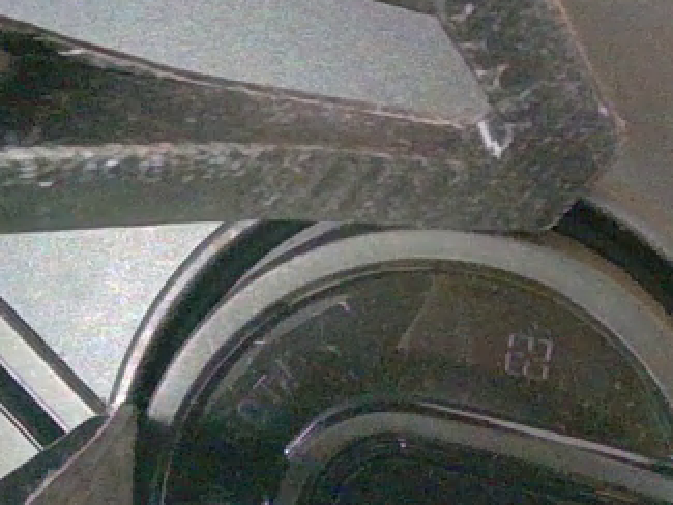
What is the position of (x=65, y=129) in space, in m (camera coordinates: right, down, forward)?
(-0.021, -0.010, 0.065)

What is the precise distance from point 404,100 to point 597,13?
0.175 feet

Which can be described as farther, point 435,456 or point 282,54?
point 282,54

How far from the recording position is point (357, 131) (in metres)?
0.074

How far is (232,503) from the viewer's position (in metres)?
0.092

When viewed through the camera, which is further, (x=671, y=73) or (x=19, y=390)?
(x=19, y=390)

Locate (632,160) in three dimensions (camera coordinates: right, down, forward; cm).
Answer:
(7.3, -2.3, 19.5)

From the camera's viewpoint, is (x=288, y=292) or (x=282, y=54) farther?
(x=282, y=54)

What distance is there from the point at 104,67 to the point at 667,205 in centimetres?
15.9

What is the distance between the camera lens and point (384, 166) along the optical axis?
7.4 centimetres

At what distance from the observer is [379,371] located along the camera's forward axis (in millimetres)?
89

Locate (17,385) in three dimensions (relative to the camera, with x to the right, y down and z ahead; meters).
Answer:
(-0.085, 0.035, 0.228)

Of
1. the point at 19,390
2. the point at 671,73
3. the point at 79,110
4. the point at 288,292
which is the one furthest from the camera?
the point at 19,390

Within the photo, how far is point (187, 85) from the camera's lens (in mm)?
73

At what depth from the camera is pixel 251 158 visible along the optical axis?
69 mm

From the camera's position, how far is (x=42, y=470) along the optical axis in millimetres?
80

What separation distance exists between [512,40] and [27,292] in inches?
7.49

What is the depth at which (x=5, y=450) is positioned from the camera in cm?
22.9

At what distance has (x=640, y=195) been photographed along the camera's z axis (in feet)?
0.639

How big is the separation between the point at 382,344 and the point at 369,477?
0.015 metres

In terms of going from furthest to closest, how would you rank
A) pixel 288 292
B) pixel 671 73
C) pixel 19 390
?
pixel 19 390
pixel 671 73
pixel 288 292
